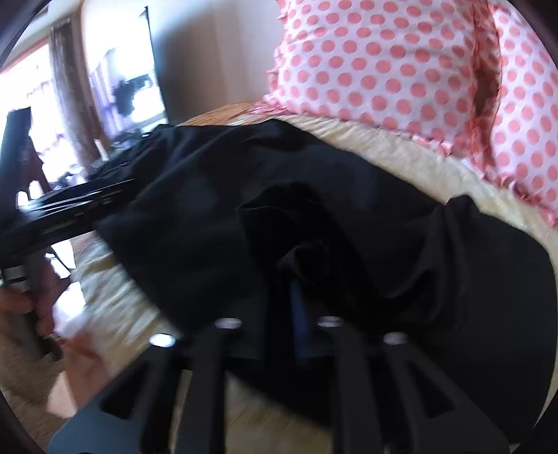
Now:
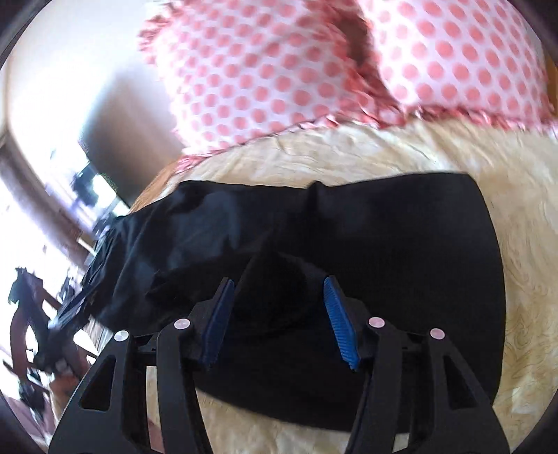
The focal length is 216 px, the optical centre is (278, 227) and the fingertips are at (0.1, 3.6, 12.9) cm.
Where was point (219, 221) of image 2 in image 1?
[340, 179]
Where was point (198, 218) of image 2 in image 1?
[301, 163]
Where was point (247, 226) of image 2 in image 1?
[381, 201]
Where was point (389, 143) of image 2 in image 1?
[490, 196]
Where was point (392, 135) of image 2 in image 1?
[492, 190]
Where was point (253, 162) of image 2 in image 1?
[362, 142]
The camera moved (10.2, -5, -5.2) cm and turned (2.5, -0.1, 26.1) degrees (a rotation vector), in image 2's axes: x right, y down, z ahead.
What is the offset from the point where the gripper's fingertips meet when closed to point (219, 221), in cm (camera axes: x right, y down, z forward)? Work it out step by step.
Match in image 1: (340, 179)
Lens distortion: small
Corrected for the turn = (340, 179) rotated by (-2.5, 0.1, -26.1) degrees = (315, 166)
Disparity in x = 315 - 219 = 96 px
Pixels from centre = 315 - 278 = 37 px
Depth = (focal length · move right - pixels from centre · move ahead) / disparity = (216 · 10.2 - 37 · (-5.2)) / 96 = (2203.2 - (-192.4)) / 96 = 2395.6 / 96 = 25.0 cm
Right of the camera = (x - centre x) · depth / focal length = (219 - 278) · 25.0 / 216 = -6.8 cm
Down from the camera = (y - centre y) · depth / focal length = (221 - 227) · 25.0 / 216 = -0.7 cm
Offset = (right, down, depth) - fingertips = (-6.8, -0.7, 25.0) - (0.1, 3.6, 12.9) = (-6.9, -4.3, 12.1) cm
Between the fingers? no
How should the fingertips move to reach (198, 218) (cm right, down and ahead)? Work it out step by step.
Match in image 1: (301, 163)
Lens distortion: small
Corrected for the turn = (301, 163) rotated by (-2.5, 0.1, -26.1) degrees = (273, 169)
Disparity in x = 273 - 198 = 75 px
Pixels from centre = 273 - 278 = -5 px
Depth = (focal length · move right - pixels from centre · move ahead) / disparity = (216 · 10.2 - (-5) · (-5.2)) / 75 = (2203.2 - 26) / 75 = 2177.2 / 75 = 29.0 cm
Right of the camera ≈ -11.2 cm
Down from the camera ≈ -1.4 cm
Offset = (right, down, depth) - fingertips = (-11.2, -1.4, 29.0) - (0.1, 3.6, 12.9) = (-11.3, -5.0, 16.1) cm
Between the fingers? no
